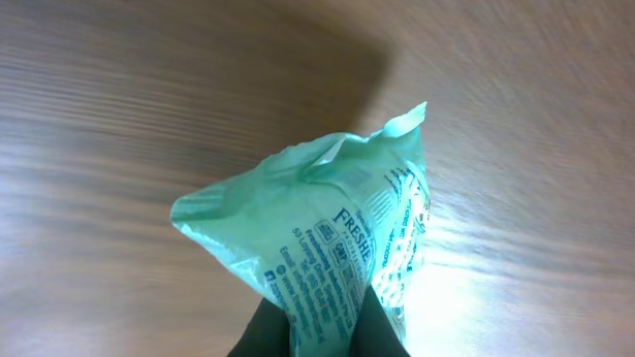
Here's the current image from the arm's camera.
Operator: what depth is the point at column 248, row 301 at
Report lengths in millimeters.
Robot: Relative to the camera, the point at column 248, row 301 sits at a depth of 165 millimeters.
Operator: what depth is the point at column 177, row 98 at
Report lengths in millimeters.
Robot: Relative to the camera, the point at column 177, row 98 sits at a depth of 117 millimeters.
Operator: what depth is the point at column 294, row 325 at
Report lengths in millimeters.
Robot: Relative to the camera, the point at column 294, row 325 sits at a depth of 66 millimeters.
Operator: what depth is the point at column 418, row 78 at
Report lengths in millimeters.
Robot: Relative to the camera, the point at column 418, row 78 sits at a depth of 122 millimeters.
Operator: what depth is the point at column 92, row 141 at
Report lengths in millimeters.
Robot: Relative to the camera, the point at column 92, row 141 sits at a depth of 122 millimeters.
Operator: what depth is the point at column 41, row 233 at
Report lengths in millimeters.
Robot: Relative to the camera, the point at column 41, row 233 sits at a depth of 137 millimeters.
